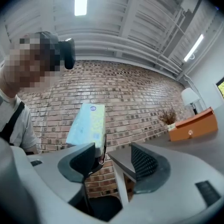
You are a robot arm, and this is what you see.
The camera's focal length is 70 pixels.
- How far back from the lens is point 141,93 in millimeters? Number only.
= 964
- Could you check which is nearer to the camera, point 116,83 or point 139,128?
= point 139,128
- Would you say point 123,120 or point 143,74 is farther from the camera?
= point 143,74
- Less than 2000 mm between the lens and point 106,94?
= Yes.
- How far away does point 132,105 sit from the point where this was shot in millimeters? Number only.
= 823
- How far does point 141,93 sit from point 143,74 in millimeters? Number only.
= 707
